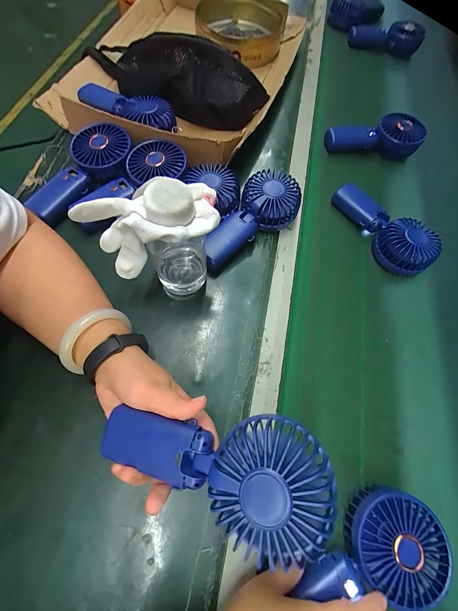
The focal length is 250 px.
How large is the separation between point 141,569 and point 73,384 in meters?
0.188

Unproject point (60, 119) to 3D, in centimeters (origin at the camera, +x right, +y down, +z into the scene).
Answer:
(-28.1, -31.1, 42.5)

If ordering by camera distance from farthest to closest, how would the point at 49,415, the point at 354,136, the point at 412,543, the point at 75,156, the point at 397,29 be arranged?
the point at 397,29 > the point at 354,136 > the point at 75,156 > the point at 49,415 > the point at 412,543

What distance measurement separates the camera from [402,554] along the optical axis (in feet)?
0.766

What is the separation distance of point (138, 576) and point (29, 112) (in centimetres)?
194.2

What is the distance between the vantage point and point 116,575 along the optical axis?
0.765 feet

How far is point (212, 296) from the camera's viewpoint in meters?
0.349

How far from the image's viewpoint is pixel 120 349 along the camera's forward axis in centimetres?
24.8

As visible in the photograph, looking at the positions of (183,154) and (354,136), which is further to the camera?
(354,136)

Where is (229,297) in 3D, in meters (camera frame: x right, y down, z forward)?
(0.000, -0.011, 0.351)

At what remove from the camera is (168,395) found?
0.715 ft

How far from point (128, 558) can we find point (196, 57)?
65.4 cm

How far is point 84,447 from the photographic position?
0.268 metres

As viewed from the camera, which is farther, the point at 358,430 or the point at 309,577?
the point at 358,430

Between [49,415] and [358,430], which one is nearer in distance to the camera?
[49,415]

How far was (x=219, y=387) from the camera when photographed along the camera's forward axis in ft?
1.002

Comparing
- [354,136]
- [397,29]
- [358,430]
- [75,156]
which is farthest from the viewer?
[397,29]

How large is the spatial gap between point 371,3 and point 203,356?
98.7 centimetres

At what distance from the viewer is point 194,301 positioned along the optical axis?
0.348 meters

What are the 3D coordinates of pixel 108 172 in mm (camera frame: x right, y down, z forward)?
(-181, -199, 383)

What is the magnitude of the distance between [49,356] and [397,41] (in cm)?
109.3

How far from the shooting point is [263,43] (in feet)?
1.713

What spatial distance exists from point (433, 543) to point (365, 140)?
608 mm
